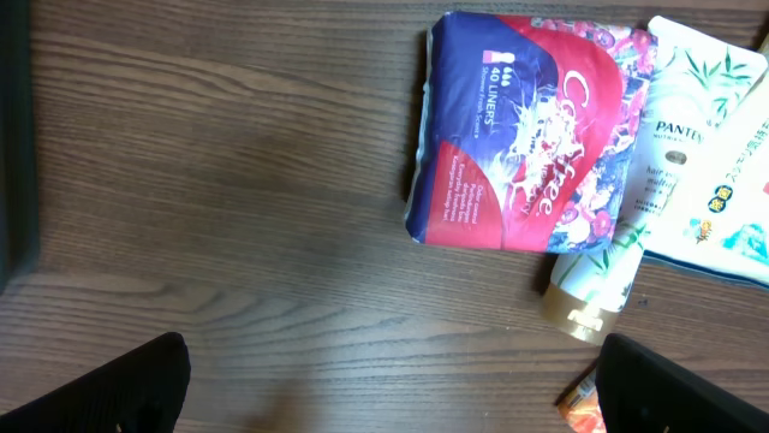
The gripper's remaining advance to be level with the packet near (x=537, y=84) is 14.8 centimetres.
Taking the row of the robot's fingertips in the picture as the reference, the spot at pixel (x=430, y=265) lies above it.
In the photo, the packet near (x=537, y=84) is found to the right of the gripper.
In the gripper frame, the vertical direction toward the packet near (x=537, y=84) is up.
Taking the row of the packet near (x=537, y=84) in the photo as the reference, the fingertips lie below it.
